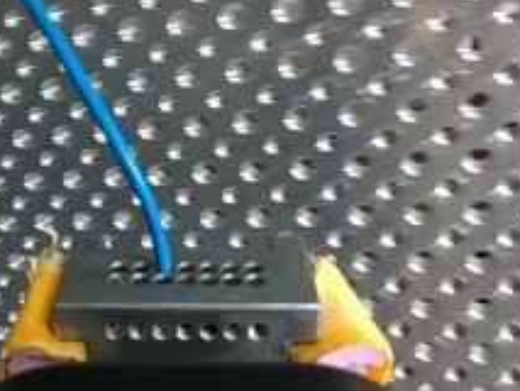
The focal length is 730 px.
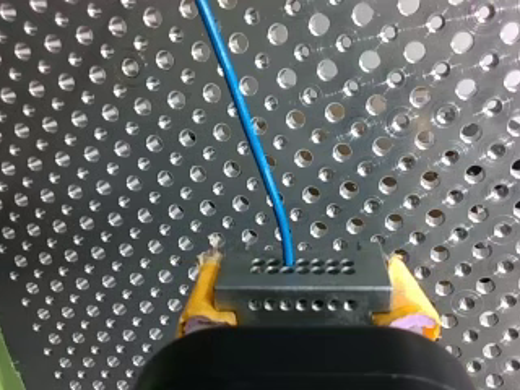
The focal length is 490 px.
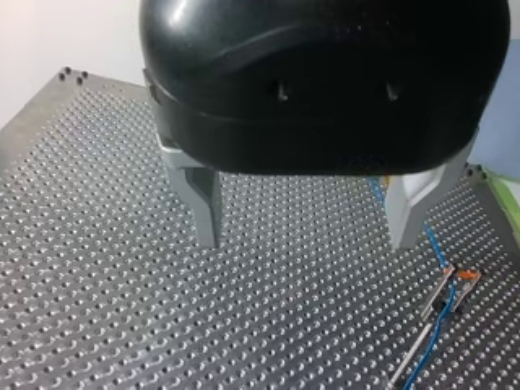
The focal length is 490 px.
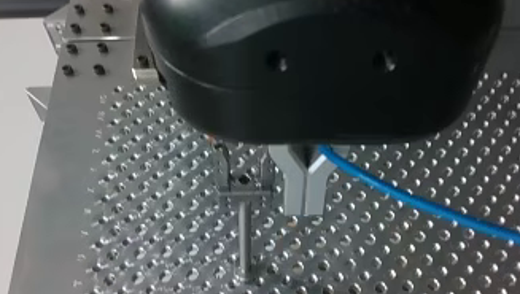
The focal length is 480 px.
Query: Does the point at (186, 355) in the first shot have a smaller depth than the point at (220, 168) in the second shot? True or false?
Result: True.
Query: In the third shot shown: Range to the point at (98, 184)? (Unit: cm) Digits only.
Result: 66.1
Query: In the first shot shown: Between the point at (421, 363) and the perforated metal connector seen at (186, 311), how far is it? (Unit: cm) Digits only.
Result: 21.6
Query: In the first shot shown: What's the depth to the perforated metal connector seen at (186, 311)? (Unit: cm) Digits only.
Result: 11.0
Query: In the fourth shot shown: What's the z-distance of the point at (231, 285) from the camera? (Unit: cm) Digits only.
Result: 35.6
